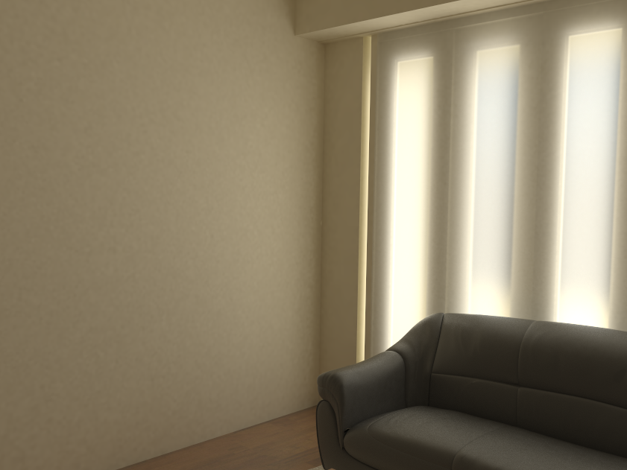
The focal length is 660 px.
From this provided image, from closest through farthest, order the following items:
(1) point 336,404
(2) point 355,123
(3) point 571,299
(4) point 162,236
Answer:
(1) point 336,404 → (3) point 571,299 → (4) point 162,236 → (2) point 355,123

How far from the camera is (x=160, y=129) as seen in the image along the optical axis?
3.73 meters

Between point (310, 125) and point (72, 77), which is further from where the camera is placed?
point (310, 125)

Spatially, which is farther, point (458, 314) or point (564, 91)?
point (458, 314)

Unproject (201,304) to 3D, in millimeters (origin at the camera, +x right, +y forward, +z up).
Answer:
(-681, 4015, -422)

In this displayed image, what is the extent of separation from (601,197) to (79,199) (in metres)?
2.67

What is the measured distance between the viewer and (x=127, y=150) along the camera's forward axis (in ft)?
11.8

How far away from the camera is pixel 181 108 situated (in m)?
3.83

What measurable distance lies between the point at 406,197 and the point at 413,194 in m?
0.05

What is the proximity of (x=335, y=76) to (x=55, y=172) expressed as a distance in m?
2.10

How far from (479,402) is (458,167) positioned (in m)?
1.37

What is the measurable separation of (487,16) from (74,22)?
225cm

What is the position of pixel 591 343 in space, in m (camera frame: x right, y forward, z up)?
(1.29, 3.10, -0.51)

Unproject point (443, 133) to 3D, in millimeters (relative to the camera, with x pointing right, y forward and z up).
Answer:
(783, 3999, 612)

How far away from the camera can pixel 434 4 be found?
3681 mm

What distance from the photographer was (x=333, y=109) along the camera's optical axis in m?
4.63

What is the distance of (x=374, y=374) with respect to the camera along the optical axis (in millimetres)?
3467

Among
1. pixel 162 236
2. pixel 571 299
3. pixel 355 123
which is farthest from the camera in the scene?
pixel 355 123

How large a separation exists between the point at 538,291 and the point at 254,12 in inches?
95.1

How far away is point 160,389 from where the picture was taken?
384 centimetres

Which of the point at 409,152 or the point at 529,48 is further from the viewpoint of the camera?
the point at 409,152

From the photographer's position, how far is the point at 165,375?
3855 mm

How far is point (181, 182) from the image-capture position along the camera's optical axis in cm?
386
